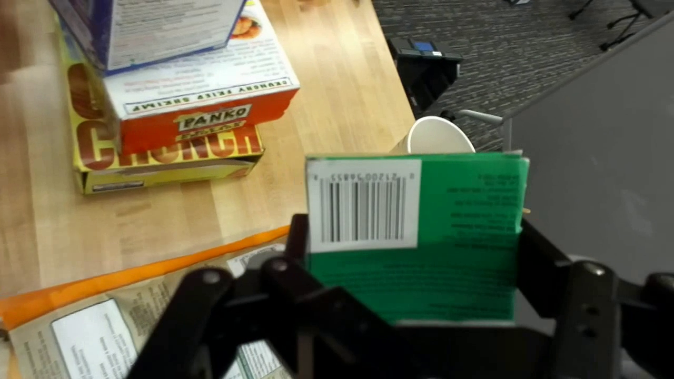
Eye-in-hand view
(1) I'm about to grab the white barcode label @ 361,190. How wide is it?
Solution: Approximately 4 centimetres.
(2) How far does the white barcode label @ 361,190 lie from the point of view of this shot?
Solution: Approximately 15 centimetres.
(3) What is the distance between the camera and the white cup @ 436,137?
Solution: Approximately 40 centimetres.
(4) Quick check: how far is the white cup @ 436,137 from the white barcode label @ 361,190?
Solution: Approximately 27 centimetres.
